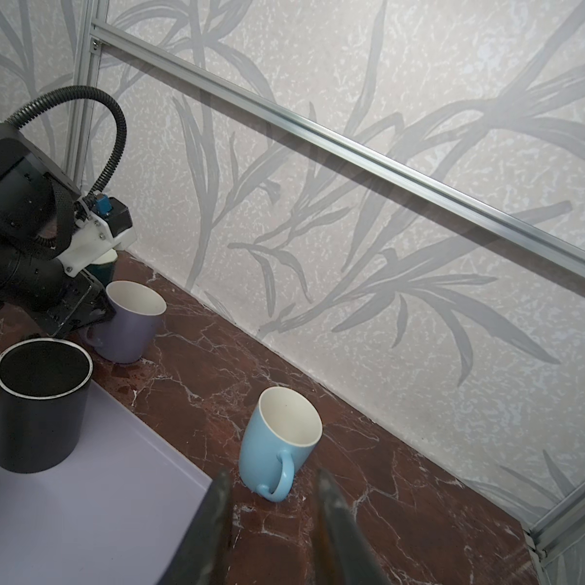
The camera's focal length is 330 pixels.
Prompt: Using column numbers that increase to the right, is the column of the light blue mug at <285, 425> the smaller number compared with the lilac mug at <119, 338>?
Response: no

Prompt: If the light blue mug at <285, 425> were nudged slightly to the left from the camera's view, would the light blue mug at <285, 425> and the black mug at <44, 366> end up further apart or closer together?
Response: closer together

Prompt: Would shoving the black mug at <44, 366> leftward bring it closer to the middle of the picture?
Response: no

